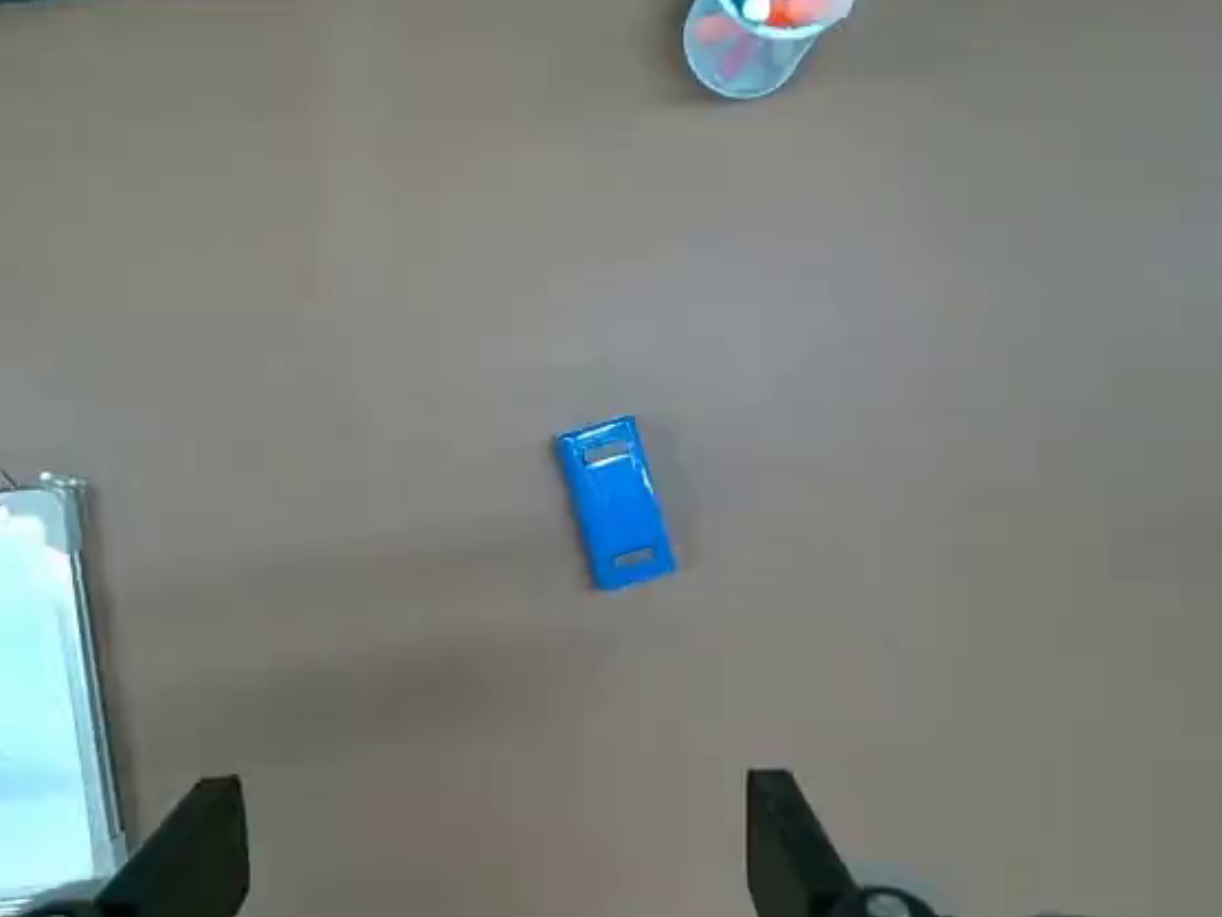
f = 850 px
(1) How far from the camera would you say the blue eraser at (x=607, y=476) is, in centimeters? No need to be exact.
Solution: 56cm
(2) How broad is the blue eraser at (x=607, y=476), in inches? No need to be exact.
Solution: 2in
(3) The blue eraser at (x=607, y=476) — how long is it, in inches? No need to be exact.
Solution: 4in
